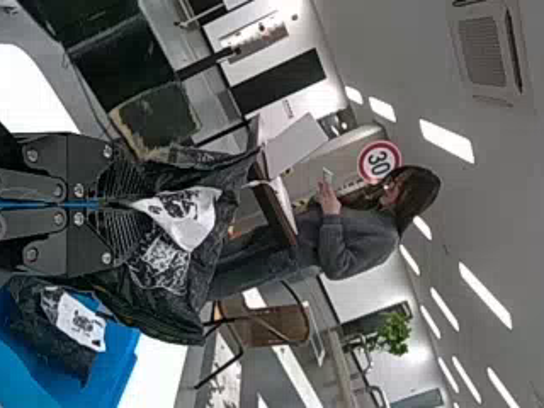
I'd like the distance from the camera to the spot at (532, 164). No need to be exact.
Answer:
~292 centimetres
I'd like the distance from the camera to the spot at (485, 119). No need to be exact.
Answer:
~335 centimetres
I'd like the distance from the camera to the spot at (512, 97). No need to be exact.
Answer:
~279 centimetres
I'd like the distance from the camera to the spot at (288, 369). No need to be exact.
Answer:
~412 centimetres
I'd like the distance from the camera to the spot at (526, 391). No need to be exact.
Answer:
~521 centimetres
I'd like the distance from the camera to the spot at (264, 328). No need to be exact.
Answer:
~191 centimetres
